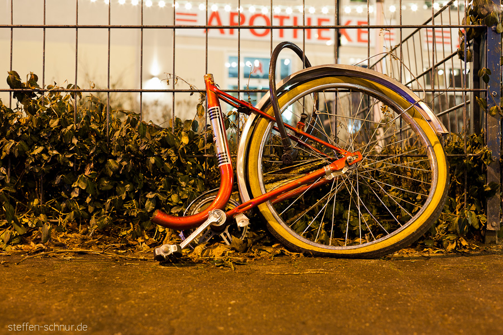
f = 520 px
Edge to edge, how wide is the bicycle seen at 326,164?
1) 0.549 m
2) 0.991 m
2)
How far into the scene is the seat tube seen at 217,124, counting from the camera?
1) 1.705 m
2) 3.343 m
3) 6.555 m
1)
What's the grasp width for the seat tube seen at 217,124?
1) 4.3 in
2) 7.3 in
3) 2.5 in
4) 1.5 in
4)
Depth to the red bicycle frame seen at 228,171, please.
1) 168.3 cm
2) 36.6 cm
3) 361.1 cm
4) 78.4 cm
1)
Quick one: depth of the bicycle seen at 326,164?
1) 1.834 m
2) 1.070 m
1)
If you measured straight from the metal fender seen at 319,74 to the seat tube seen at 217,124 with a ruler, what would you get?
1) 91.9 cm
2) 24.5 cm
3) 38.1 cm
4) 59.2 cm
3)
